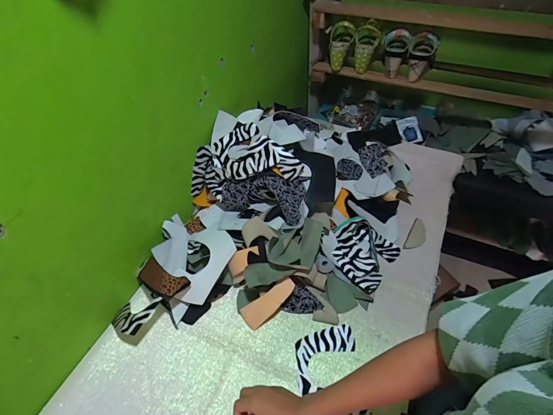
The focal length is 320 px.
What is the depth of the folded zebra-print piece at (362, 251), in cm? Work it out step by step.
Edge pixels: (335, 236), (382, 276)
Physical size ~ 14.4 cm
Apparent size = sqrt((382 - 335)**2 + (276 - 236)**2) = 62 px
Depth = focal length * physical size / apparent size = 320 * 14.4 / 62 = 74.3 cm
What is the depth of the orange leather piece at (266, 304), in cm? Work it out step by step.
Edge pixels: (243, 320), (294, 284)
Physical size ~ 13.2 cm
Apparent size = sqrt((294 - 243)**2 + (320 - 284)**2) = 62 px
Depth = focal length * physical size / apparent size = 320 * 13.2 / 62 = 68.1 cm
